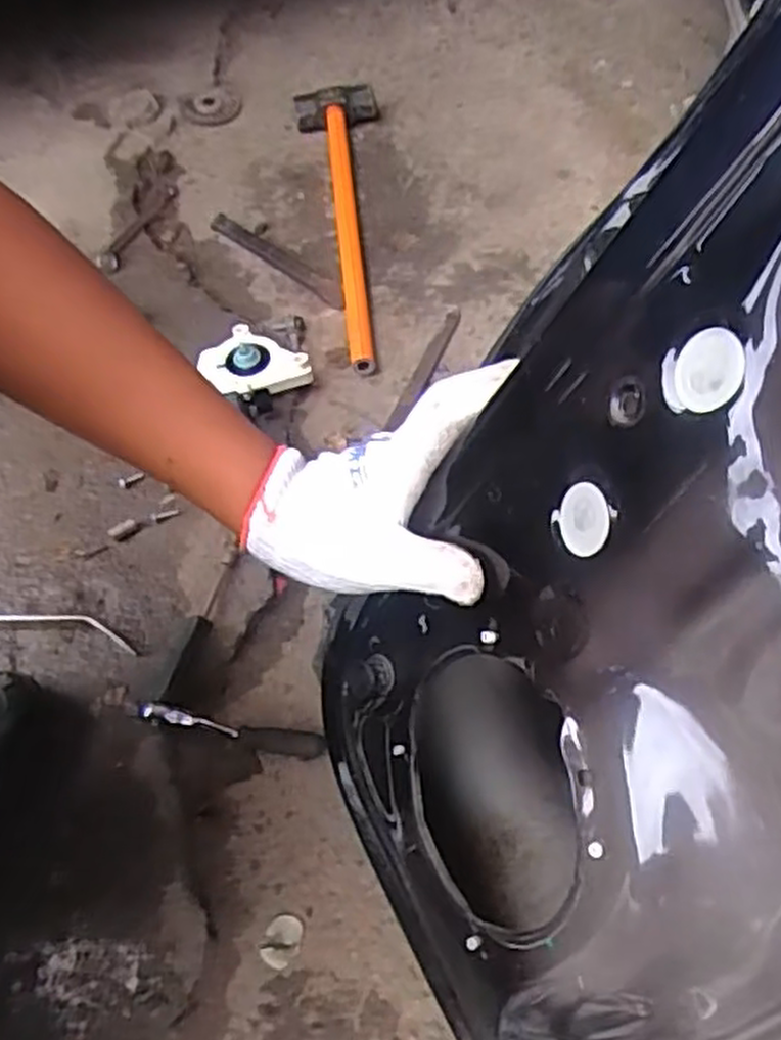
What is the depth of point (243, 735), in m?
0.650
